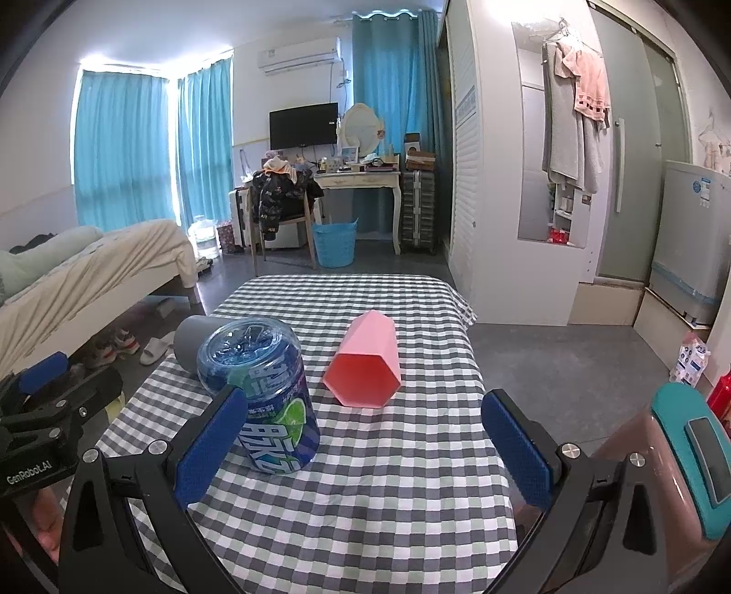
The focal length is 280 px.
(1) Could you check which is nearer to the camera, pixel (255, 465) or pixel (227, 125)? Answer in a sentence.
Solution: Weighing pixel (255, 465) against pixel (227, 125) for camera distance, the nearer is pixel (255, 465).
(2) Is pixel (564, 184) less than 1900 mm out from the lens? Reply YES or NO.
Solution: YES
(3) Which is the more faraway one, pixel (511, 157) or pixel (197, 136)? Answer in a sentence.
Solution: Ranking pixel (511, 157) and pixel (197, 136) by depth, the farther comes out as pixel (197, 136).
(4) Give me the depth of pixel (538, 161). Roughly is fine. Answer in a sentence.
Solution: Pixel (538, 161) appears at a camera distance of 934 mm.
